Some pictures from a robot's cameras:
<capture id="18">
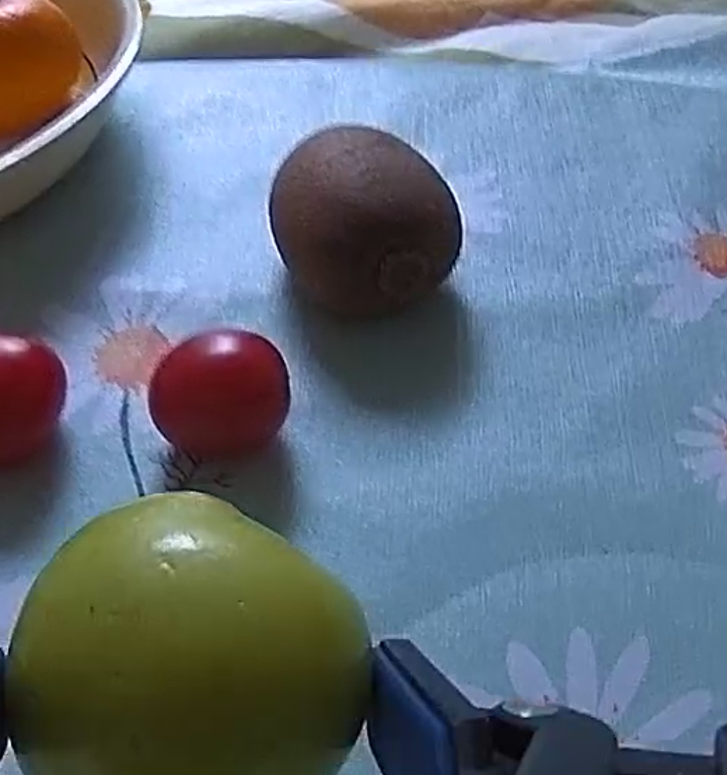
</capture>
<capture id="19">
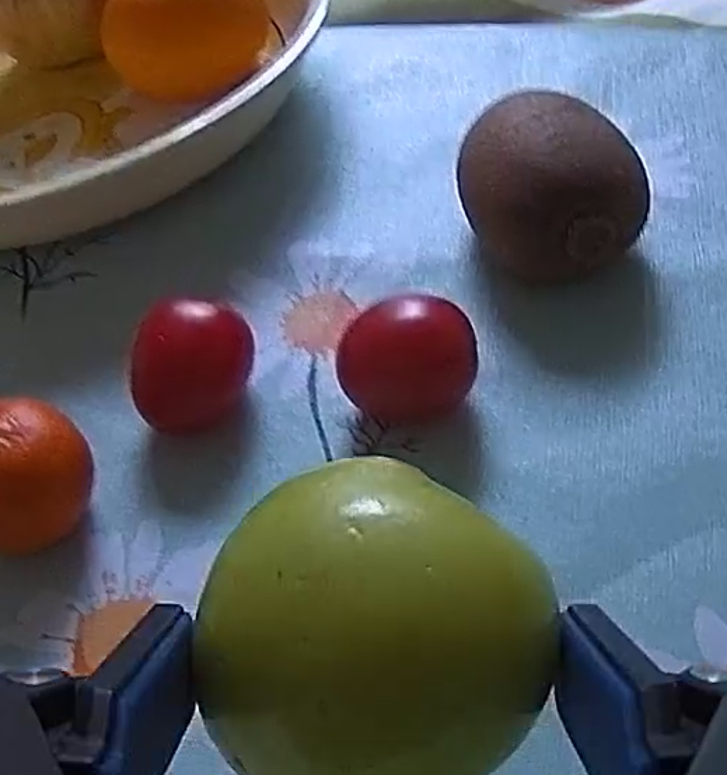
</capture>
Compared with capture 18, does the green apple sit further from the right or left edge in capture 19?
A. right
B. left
B
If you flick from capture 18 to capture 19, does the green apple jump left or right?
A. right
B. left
A
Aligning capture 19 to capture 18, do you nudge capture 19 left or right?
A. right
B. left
B
